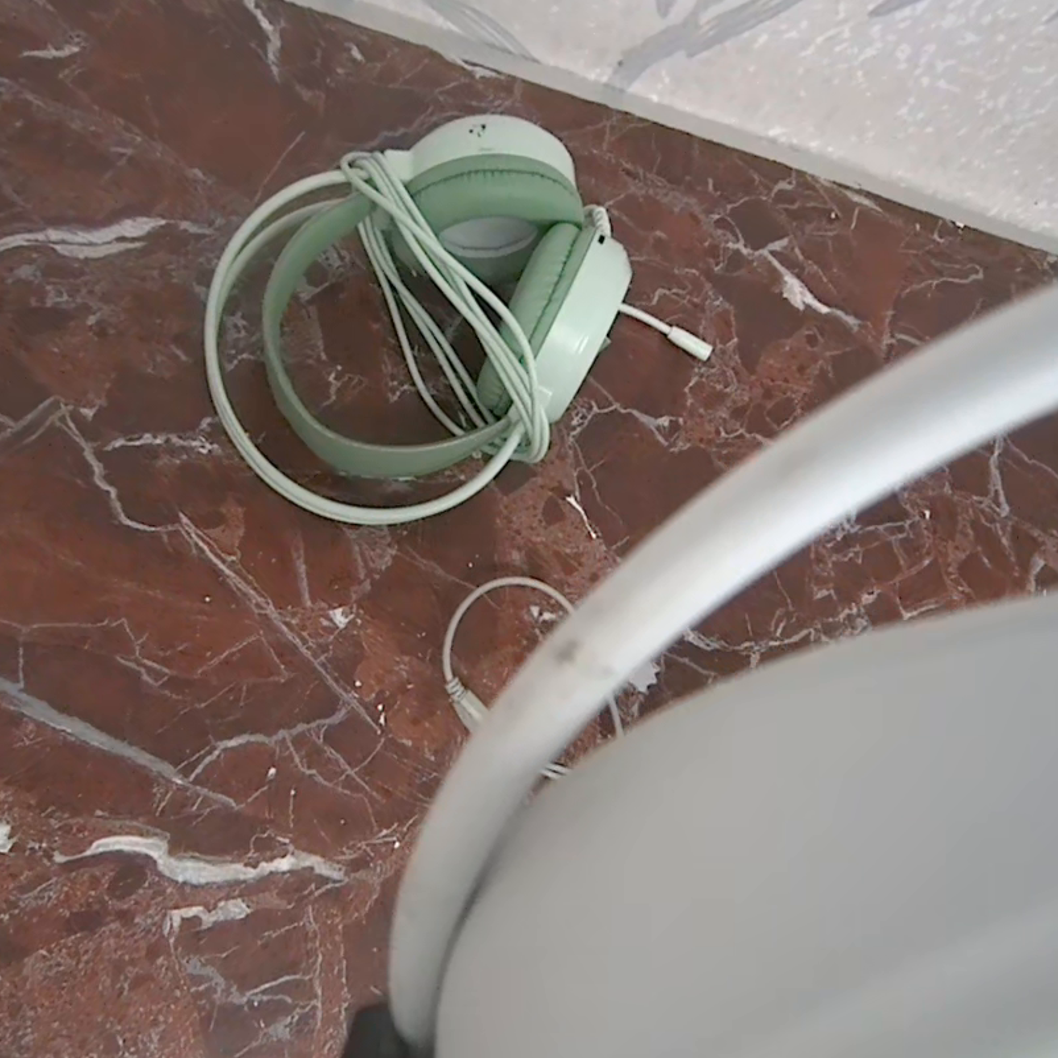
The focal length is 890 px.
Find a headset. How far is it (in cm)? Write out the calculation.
Position in the image: (461, 207)
Opposite edges: (334, 170), (511, 460)
Size in pixels = √((511 - 334)² + (460 - 170)²) = 340 px
Real size ≈ 16.8 cm
Depth = focal length · real size / size in pixels = 890 · 16.8 / 340 = 44.0 cm
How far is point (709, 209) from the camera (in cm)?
61.2
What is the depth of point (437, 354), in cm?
49.9
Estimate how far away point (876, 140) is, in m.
0.68
